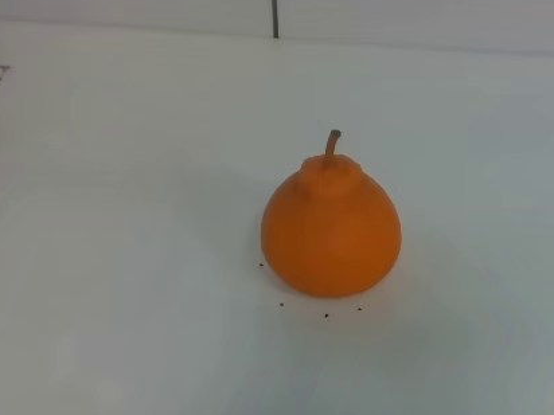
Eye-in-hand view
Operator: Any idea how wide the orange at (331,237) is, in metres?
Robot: Maybe 0.078 m.
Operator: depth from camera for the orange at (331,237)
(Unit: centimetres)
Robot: Somewhere near 42.9 cm.
